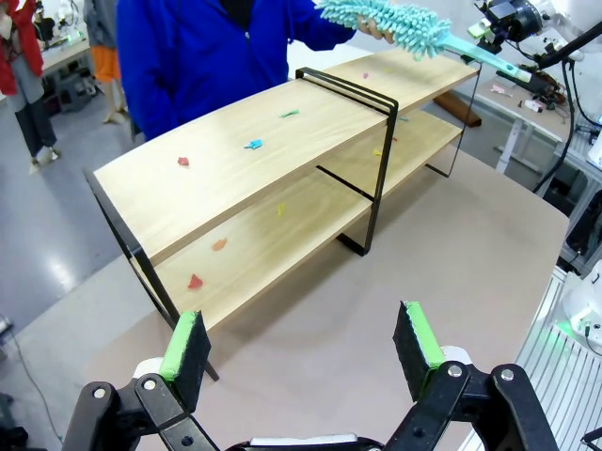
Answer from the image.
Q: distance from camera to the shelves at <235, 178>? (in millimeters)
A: 385 mm
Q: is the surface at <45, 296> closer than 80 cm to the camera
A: No
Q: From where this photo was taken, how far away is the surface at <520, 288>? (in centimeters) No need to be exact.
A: 67 cm
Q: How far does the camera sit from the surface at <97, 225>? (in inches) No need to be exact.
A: 78 in
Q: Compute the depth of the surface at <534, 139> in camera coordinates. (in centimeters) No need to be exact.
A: 275 cm
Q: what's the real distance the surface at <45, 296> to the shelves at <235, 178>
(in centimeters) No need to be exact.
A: 194 cm
